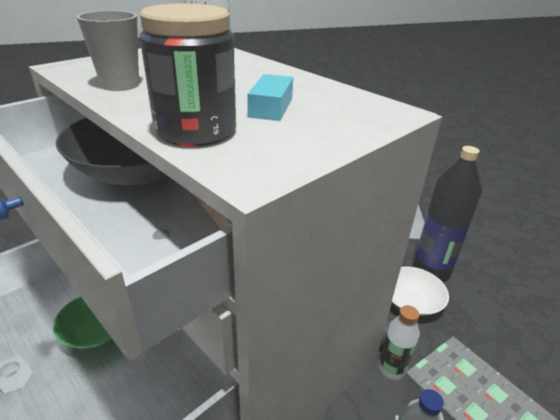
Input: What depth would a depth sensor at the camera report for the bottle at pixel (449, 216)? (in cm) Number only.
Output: 82.9
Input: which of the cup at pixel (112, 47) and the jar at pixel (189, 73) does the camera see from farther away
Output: cup
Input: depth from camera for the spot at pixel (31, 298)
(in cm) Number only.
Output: 67.8
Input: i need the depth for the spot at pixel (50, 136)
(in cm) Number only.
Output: 62.6
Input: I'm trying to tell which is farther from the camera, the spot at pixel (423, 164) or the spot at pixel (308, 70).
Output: spot at pixel (308, 70)
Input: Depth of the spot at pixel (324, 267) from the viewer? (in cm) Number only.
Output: 44.7
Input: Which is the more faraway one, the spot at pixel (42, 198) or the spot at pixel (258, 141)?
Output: spot at pixel (258, 141)
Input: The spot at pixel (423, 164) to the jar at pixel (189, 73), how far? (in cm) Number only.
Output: 30.7
